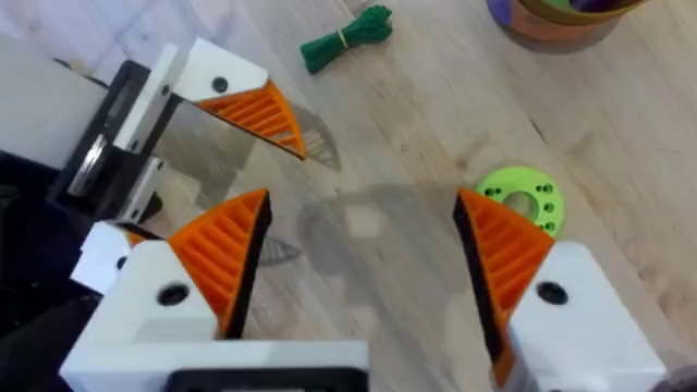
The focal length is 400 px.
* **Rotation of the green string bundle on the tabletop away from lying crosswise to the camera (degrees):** 26
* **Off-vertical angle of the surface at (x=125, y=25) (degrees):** 90
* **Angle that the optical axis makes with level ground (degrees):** 85
